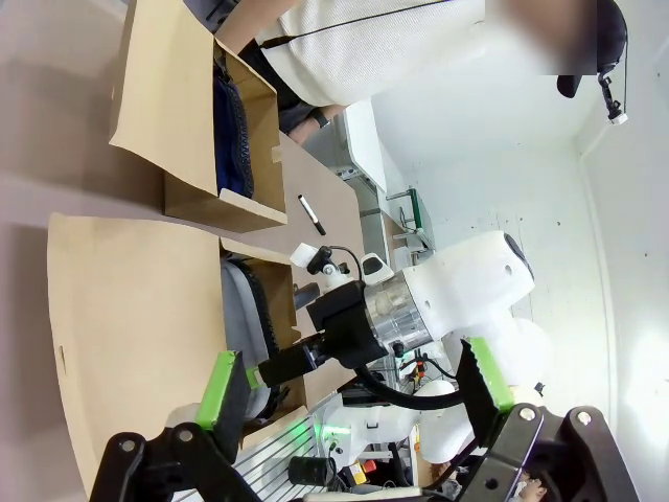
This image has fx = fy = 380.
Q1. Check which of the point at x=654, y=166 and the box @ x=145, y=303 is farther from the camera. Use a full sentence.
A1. In this photo, of the point at x=654, y=166 and the box @ x=145, y=303, the more distant one is the point at x=654, y=166.

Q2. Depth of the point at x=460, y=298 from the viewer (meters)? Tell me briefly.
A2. The depth of the point at x=460, y=298 is 0.368 m.

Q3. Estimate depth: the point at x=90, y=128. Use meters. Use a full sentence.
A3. Seen from the camera, the point at x=90, y=128 lies at a depth of 0.345 m.

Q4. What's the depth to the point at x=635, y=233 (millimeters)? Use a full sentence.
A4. Along the camera's viewing axis, the point at x=635, y=233 is 2505 mm out.

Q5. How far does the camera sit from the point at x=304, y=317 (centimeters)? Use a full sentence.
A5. Looking through the camera, the point at x=304, y=317 is about 78.2 cm away.

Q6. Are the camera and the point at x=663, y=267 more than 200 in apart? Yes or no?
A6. No.

